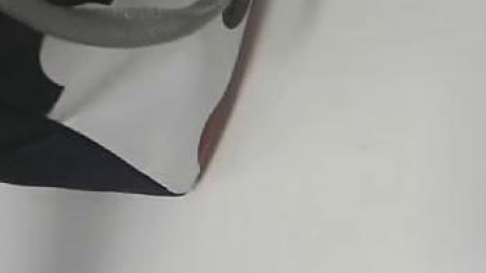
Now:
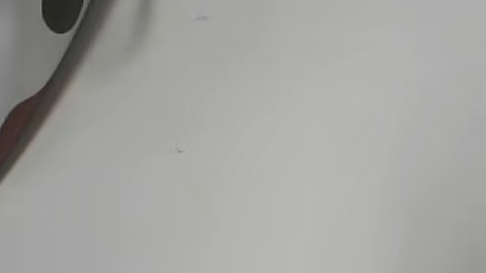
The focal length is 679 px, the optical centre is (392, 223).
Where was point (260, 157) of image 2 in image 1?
[443, 157]
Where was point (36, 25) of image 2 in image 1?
[217, 34]
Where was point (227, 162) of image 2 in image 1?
[409, 163]
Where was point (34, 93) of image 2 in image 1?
[221, 96]
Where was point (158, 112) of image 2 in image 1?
[339, 101]
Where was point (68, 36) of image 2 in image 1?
[244, 22]
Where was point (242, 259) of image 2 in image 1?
[429, 270]
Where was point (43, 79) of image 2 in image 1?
[227, 73]
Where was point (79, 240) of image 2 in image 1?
[280, 241]
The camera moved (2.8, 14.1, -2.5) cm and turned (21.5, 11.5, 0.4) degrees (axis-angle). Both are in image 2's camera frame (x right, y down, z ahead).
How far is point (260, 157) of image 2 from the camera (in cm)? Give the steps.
In image 1: (443, 157)
Lens distortion: small
With the camera's turn undone = (443, 157) rotated by (-21.5, -11.5, -0.4) degrees = (304, 418)
Disparity in y = 418 − 157 = 261 px
Pixels from centre = 418 − 223 = 195 px
Depth = (focal length × move down − pixels from centre × move ahead) / disparity = (679 × 14.1 − 195 × (-2.5)) / 261 = (9573.9 − (-487.5)) / 261 = 10061.4 / 261 = 38.5 cm
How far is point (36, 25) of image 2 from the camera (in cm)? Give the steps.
In image 1: (217, 34)
Lens distortion: small
With the camera's turn undone = (217, 34) rotated by (-21.5, -11.5, -0.4) degrees = (68, 292)
Disparity in y = 292 − 25 = 267 px
Pixels from centre = 292 − 223 = 69 px
Depth = (focal length × move down − pixels from centre × move ahead) / disparity = (679 × 14.1 − 69 × (-2.5)) / 267 = (9573.9 − (-172.5)) / 267 = 9746.4 / 267 = 36.5 cm
